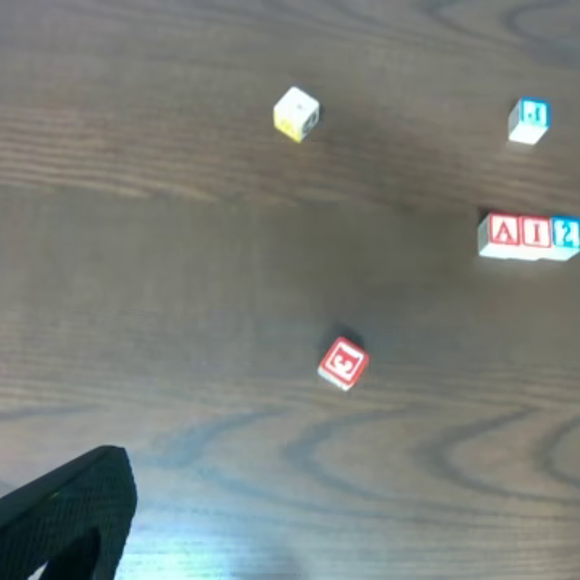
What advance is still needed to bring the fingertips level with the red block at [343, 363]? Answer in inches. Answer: Close to 10.8 in.
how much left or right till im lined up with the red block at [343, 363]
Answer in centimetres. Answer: 1.9 cm to the left.
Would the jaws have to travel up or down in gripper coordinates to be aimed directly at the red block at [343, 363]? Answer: Shift down.
